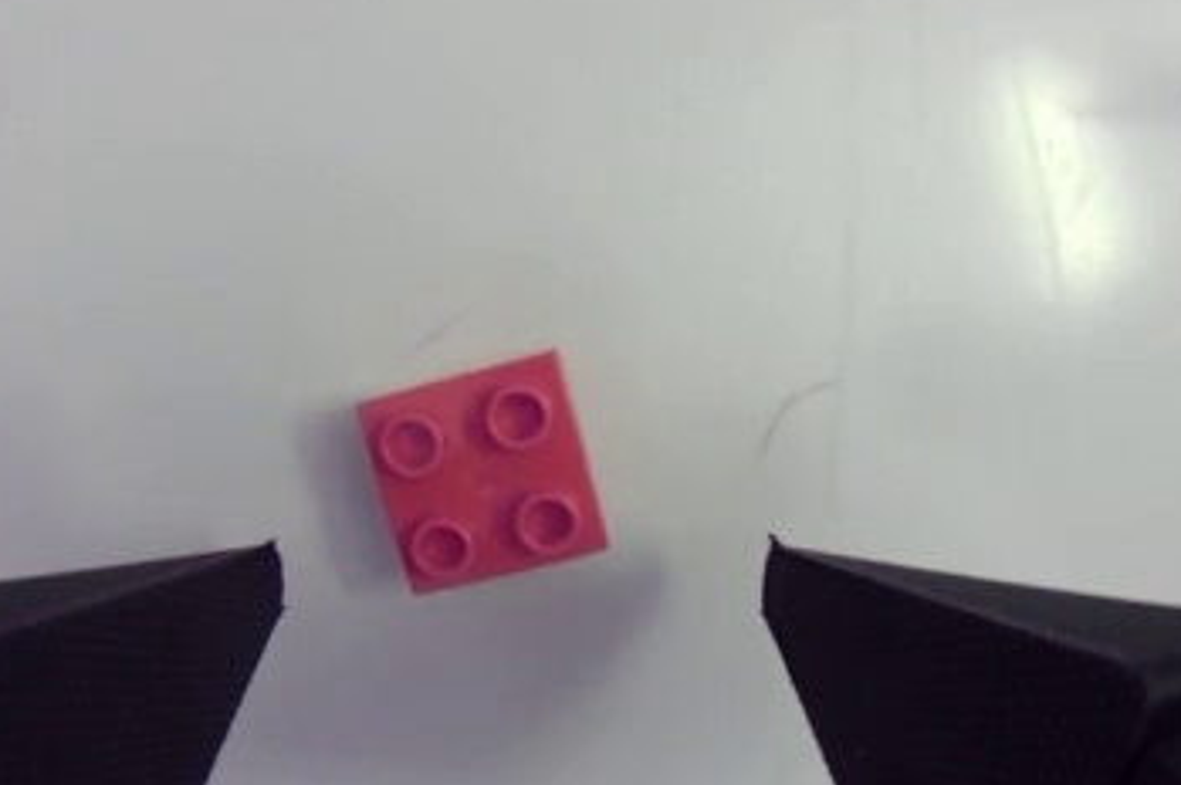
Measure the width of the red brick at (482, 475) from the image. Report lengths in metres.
0.033 m
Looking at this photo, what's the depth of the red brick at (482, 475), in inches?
4.6 in
